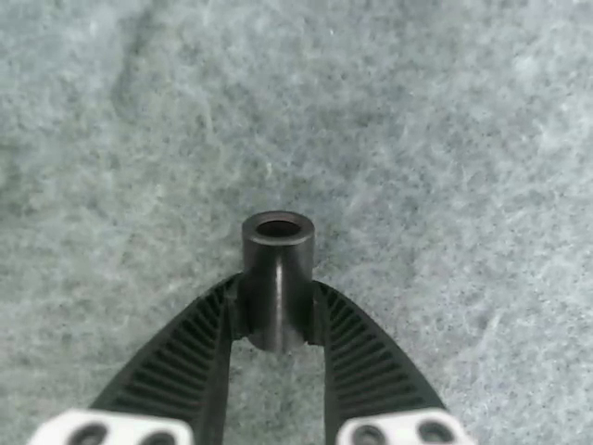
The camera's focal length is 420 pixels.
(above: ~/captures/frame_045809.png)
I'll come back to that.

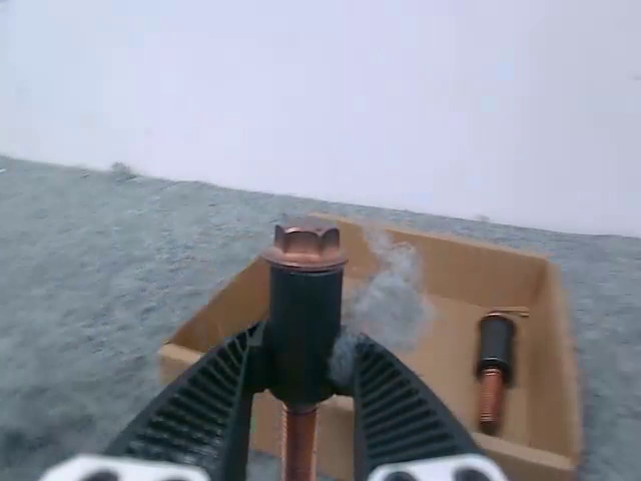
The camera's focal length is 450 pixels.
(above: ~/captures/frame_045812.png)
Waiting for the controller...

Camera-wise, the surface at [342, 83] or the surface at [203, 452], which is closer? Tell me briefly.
The surface at [203, 452], by the look of it.

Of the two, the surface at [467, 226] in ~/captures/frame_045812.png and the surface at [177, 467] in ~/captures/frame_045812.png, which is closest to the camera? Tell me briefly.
The surface at [177, 467] in ~/captures/frame_045812.png is nearer the lens.

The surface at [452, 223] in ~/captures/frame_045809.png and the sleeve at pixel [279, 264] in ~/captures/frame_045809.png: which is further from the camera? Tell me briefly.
The more distant is the surface at [452, 223] in ~/captures/frame_045809.png.

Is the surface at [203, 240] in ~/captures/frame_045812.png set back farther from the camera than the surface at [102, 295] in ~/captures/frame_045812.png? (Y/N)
Y

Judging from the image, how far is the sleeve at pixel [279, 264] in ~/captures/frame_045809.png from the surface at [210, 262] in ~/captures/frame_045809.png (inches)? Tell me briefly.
About 1.3in apart.

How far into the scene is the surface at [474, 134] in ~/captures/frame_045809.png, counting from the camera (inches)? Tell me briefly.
5.3in from the camera.

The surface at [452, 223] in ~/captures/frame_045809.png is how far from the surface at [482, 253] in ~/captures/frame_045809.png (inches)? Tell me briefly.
Best guess: 0.6in.

